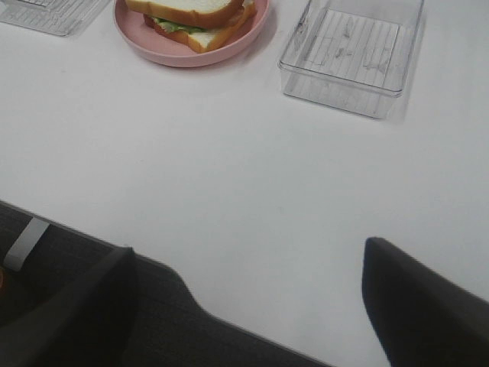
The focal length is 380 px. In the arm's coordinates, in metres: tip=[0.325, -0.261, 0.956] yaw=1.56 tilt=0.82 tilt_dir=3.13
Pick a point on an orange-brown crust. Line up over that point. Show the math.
Orange-brown crust: at (216, 19)
Where the gripper would land: (237, 323)
Error right in the picture ≈ -0.025 m
Error up in the picture ≈ 0.346 m
Picture right, in the arm's axes = (cos(yaw), sin(yaw)) = (cos(1.56), sin(1.56)) = (0.011, 1.000)
Picture up, in the arm's axes = (-sin(yaw), cos(yaw)) = (-1.000, 0.011)
Move = error right × picture right + error up × picture up = -0.025 × (0.011, 1.000) + 0.346 × (-1.000, 0.011) = (-0.346, -0.021) m
New position = tip + move = (0.325, -0.261) + (-0.346, -0.021) = (-0.021, -0.282) m
Length of the move = √((-0.346)² + (-0.021)²) = 0.347 m
Lined up already (within 0.02 m)? 0.347 ≥ 0.02, so no
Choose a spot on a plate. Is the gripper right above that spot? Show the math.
Plate: at (163, 51)
Where the gripper would land: (237, 323)
Error right in the picture ≈ -0.094 m
Error up in the picture ≈ 0.326 m
Picture right, in the arm's axes = (cos(yaw), sin(yaw)) = (cos(1.56), sin(1.56)) = (0.011, 1.000)
Picture up, in the arm's axes = (-sin(yaw), cos(yaw)) = (-1.000, 0.011)
Move = error right × picture right + error up × picture up = -0.094 × (0.011, 1.000) + 0.326 × (-1.000, 0.011) = (-0.327, -0.090) m
New position = tip + move = (0.325, -0.261) + (-0.327, -0.090) = (-0.002, -0.351) m
Length of the move = √((-0.327)² + (-0.090)²) = 0.339 m
Lined up (within 0.02 m)? 0.339 ≥ 0.02, so no
